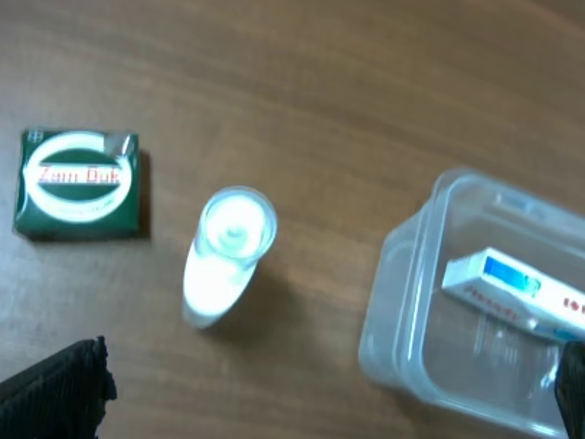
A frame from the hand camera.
Along the gripper's pointing direction, the container near column 441, row 353 lies ahead of the fingertips by 7.2 inches.
Along the tool axis, the white bottle near column 237, row 232 sits beyond the tool tip by 3.3 inches.
The dark green box near column 79, row 163 has a depth from the camera of 10.7 inches.
